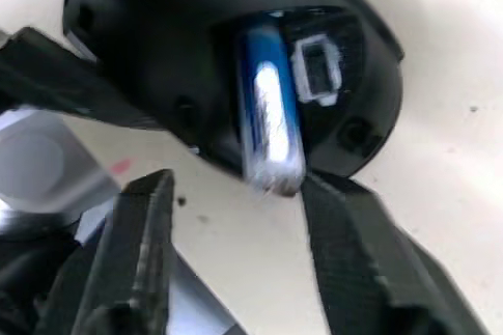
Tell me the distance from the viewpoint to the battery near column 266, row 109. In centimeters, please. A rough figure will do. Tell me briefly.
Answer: Close to 10 centimeters.
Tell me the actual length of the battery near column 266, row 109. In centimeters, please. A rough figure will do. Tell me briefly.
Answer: Approximately 4 centimeters.
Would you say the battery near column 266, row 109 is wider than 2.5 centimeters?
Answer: No.
